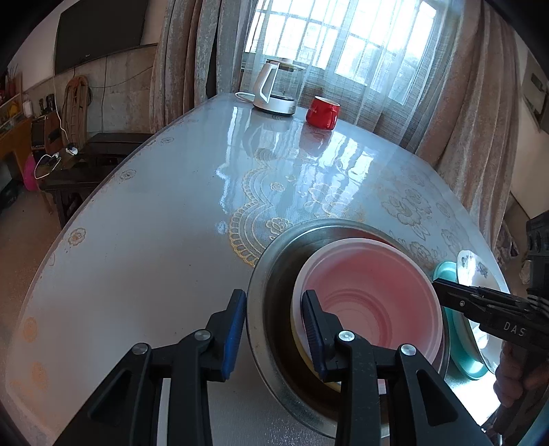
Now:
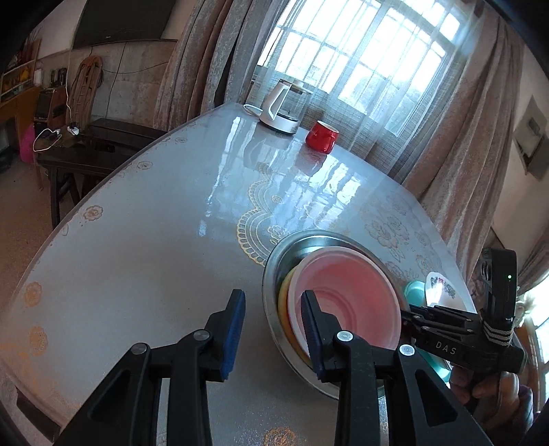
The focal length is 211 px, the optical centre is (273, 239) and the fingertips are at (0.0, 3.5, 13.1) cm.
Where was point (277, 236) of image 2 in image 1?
[277, 230]
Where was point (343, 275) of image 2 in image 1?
[364, 270]
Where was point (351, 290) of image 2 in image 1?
[376, 286]
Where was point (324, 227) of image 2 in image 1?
[336, 212]
